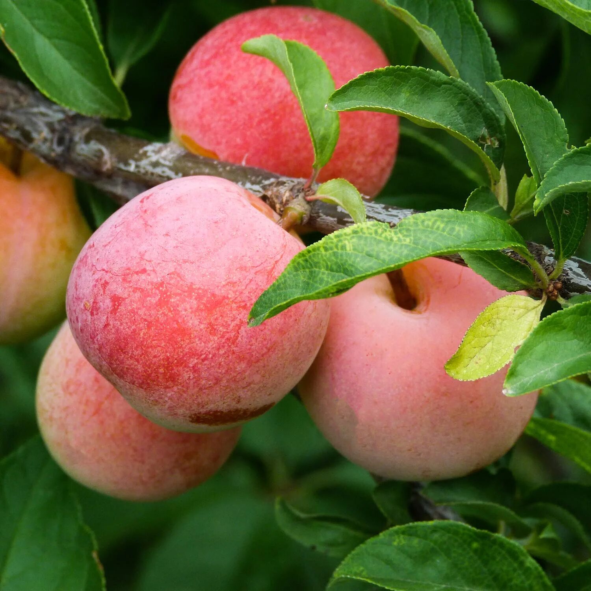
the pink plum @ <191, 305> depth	21.4cm
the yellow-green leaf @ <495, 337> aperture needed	1.1cm
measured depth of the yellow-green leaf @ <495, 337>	21.3cm
